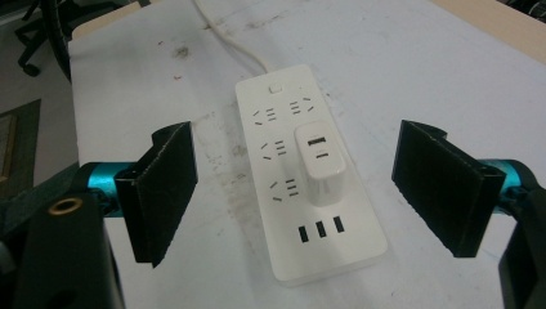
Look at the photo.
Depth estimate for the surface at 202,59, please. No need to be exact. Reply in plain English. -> I'd say 397 mm.
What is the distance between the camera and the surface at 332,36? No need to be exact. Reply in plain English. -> Roughly 378 mm.
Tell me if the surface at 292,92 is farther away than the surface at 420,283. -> Yes.
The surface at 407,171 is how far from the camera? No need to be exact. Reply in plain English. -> It's roughly 103 mm from the lens.
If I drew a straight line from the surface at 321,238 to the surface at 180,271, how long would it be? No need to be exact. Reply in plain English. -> 127 mm or so.
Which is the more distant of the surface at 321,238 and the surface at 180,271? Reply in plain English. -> The surface at 180,271 is the more distant one.
